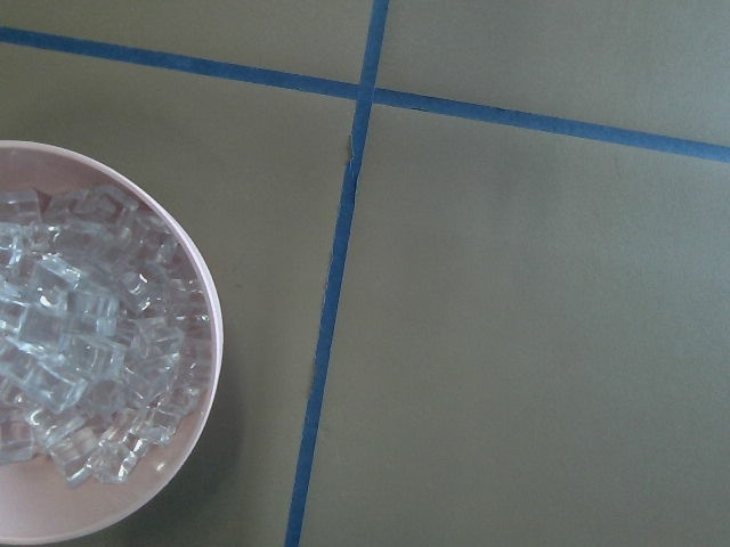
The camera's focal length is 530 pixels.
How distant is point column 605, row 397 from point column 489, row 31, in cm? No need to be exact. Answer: I get 26 centimetres.
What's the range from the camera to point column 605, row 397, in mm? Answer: Depth: 361 millimetres.
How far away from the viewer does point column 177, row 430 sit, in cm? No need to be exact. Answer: Depth: 31 centimetres.
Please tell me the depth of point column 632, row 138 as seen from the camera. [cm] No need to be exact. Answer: 35 centimetres from the camera.
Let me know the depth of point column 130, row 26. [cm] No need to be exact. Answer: Somewhere near 35 centimetres.
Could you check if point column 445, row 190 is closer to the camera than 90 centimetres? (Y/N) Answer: Y
